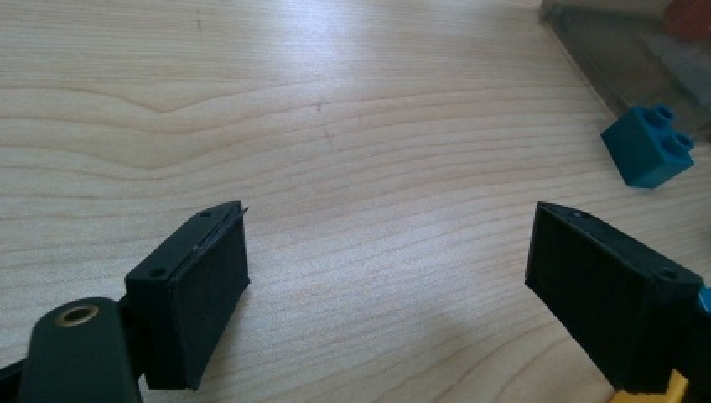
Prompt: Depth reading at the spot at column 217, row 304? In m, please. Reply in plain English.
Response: 0.073 m, roughly.

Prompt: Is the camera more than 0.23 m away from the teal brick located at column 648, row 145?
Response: Nope

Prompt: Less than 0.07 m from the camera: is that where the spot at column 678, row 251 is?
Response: Nope

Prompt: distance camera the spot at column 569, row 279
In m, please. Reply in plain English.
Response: The depth is 0.074 m.

